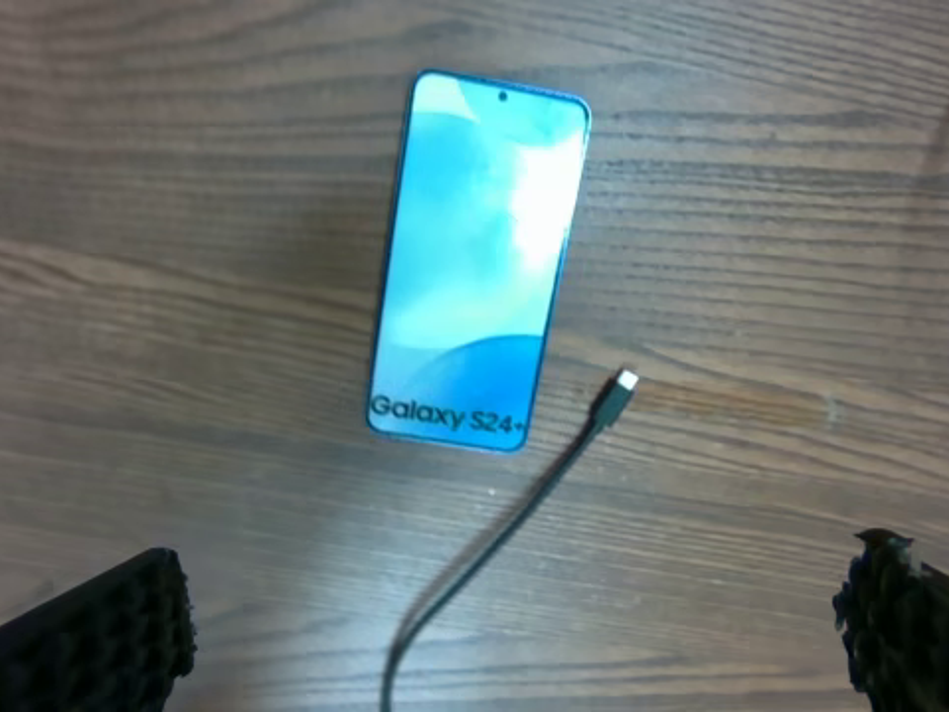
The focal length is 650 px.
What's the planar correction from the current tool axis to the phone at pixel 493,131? left: 0.2 cm; up: 3.9 cm
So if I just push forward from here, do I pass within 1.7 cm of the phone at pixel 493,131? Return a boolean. false
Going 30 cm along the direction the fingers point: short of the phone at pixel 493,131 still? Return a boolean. false
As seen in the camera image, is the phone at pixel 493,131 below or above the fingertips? above
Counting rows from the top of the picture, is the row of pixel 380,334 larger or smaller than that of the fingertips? smaller
